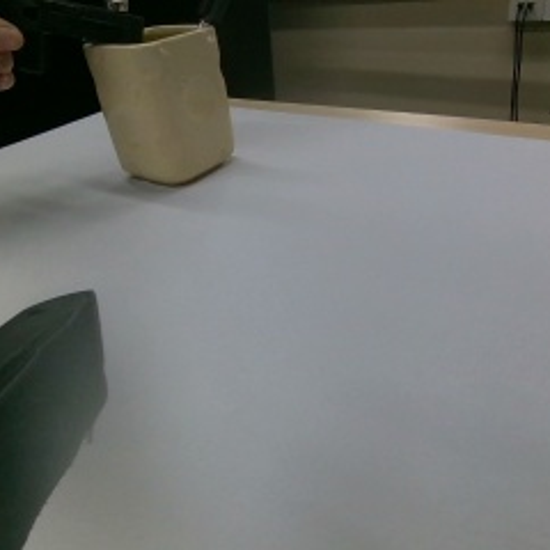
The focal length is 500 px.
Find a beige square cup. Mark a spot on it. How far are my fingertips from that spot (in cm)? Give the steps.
Where the fingertips would meet: at (338, 303), depth: about 11.2 cm
Beige square cup: at (159, 85), depth: about 35.9 cm
Ahead = object depth - fingertip depth = 35.9 - 11.2 = 24.7 cm
Right of the fingertips: about -11.0 cm
Down from the fingertips: about -14.3 cm
Total distance = sqrt(ahead^2 + right^2 + down^2) = sqrt(24.7^2 + (-11.0)^2 + (-14.3)^2) = 30.6 cm
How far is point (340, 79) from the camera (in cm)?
161.4
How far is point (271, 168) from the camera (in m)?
0.414
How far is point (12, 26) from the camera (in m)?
0.324
